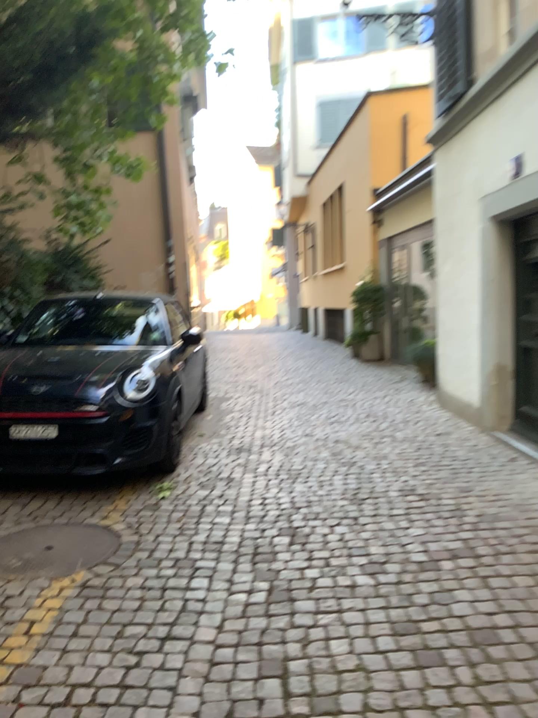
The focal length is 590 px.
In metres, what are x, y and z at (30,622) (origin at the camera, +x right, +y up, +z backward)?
(-0.97, -1.11, -2.42)

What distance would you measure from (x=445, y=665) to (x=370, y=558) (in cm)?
85

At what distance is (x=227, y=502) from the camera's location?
3.83m

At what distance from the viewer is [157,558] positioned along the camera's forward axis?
3.01 m

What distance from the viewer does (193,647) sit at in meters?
2.27

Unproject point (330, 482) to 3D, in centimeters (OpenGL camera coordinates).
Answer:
(43, -91, -411)

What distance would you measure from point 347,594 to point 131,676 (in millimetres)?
963

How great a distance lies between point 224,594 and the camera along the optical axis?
8.68 feet

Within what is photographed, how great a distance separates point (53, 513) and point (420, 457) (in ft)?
8.69

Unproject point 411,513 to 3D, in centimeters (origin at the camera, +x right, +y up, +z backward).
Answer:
(84, -94, -345)

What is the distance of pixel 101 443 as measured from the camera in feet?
13.4

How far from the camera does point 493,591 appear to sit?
99.1 inches

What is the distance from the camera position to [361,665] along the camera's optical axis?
2.11 meters

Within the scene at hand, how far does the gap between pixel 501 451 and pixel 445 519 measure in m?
1.49

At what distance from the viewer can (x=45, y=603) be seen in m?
2.57

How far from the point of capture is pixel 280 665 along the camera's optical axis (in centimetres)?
214
